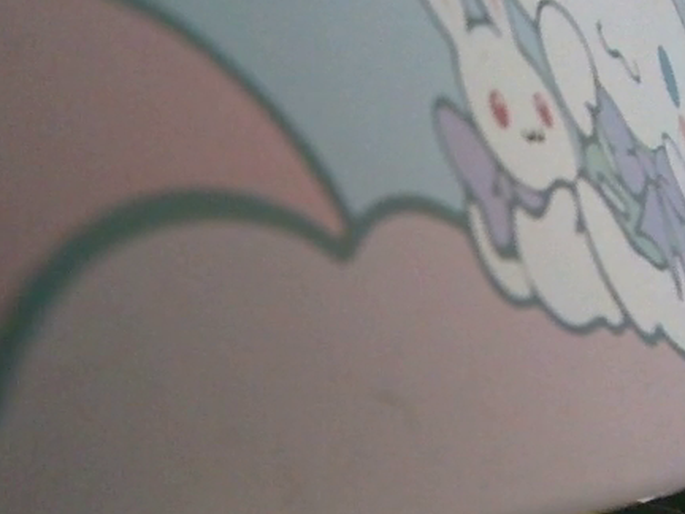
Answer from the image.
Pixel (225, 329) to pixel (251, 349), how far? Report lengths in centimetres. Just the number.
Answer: 0.3
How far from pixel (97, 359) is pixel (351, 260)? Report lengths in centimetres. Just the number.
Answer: 2.4
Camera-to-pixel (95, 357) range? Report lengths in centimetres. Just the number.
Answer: 4.3
